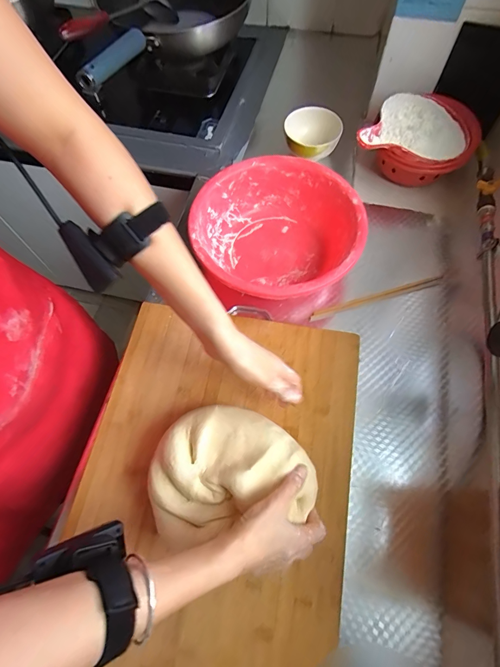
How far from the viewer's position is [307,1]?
3.222 feet

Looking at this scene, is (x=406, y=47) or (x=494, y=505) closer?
(x=494, y=505)

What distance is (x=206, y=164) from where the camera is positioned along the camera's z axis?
0.740m

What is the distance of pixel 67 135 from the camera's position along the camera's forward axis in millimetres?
278

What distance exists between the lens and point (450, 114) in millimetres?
692

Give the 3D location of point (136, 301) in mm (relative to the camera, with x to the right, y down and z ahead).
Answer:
(-434, -122, 1378)

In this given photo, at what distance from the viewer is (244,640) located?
0.401 metres

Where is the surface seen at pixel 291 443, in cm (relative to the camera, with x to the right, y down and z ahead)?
(4.9, 12.8, 41.9)

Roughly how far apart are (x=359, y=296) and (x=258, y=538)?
0.420 meters

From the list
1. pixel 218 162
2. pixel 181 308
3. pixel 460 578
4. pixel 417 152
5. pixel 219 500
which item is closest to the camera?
pixel 181 308

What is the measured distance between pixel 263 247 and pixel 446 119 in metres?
0.442

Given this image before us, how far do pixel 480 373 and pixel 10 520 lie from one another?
72.7 centimetres

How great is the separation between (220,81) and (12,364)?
0.788 meters

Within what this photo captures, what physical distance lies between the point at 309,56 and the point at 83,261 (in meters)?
1.025

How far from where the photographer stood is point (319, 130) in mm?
715

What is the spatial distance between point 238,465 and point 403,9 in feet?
2.742

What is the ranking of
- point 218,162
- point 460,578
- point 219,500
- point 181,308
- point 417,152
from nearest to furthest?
point 181,308 < point 219,500 < point 460,578 < point 417,152 < point 218,162

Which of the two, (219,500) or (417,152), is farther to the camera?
(417,152)

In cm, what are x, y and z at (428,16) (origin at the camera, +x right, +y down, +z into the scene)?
(32.0, -56.8, 64.3)

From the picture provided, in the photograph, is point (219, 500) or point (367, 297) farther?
point (367, 297)

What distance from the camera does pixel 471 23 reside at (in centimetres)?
61.0

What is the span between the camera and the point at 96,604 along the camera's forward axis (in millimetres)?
238

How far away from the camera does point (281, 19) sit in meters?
0.971
